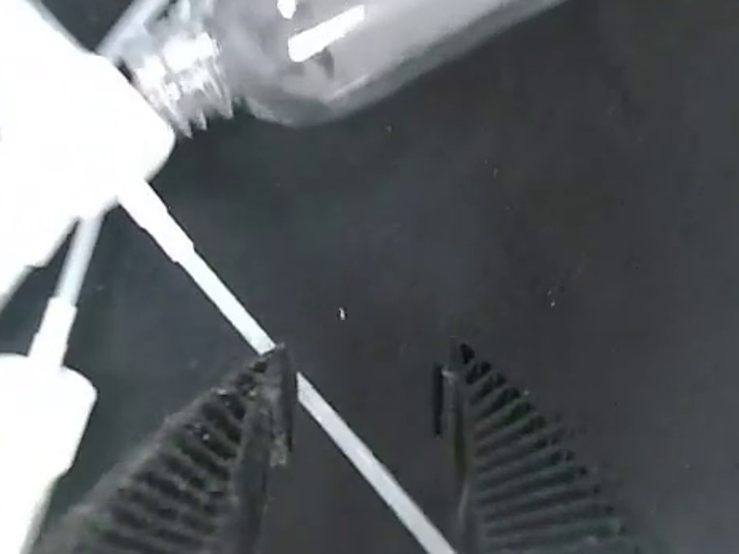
depth of the surface at (112,363) -> That's 16.0 centimetres.
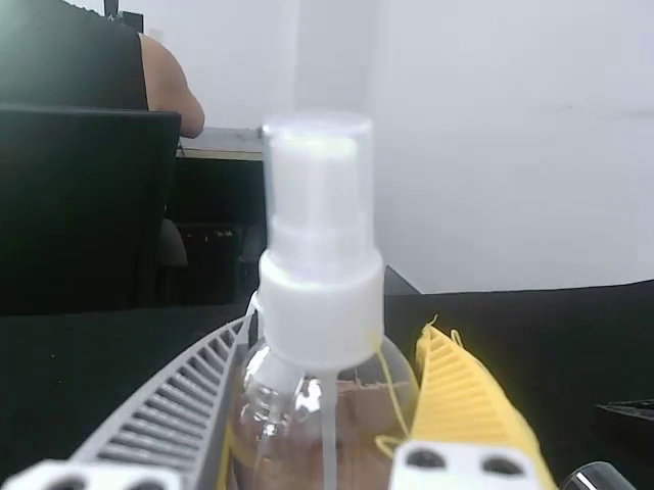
depth of the surface at (123,241) -> That's 64.9 centimetres.
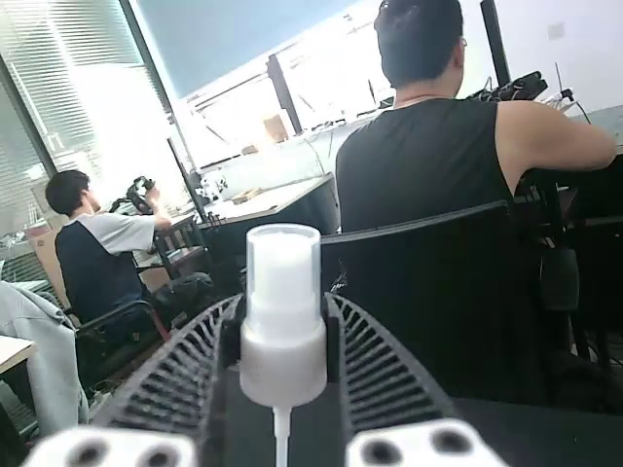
depth of the surface at (434,286) -> That's 70.0 centimetres.
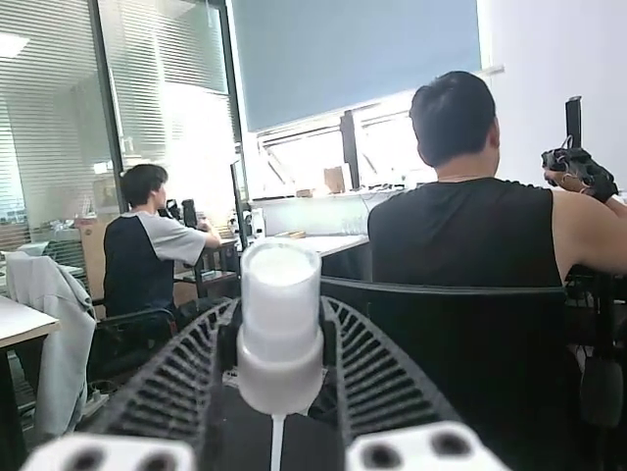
depth of the surface at (533,142) -> That's 202.5 centimetres.
